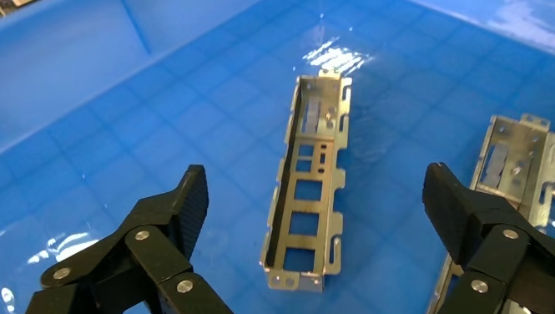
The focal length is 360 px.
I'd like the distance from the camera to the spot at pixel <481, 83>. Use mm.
I'd say 237 millimeters.
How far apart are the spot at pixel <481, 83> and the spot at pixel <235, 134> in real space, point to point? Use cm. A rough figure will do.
Estimated: 17 centimeters.
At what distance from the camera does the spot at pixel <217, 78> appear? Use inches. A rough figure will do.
That's 11 inches.
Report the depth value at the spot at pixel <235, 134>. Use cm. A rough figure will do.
Its depth is about 24 centimeters.
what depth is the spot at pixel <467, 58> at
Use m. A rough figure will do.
0.25 meters.
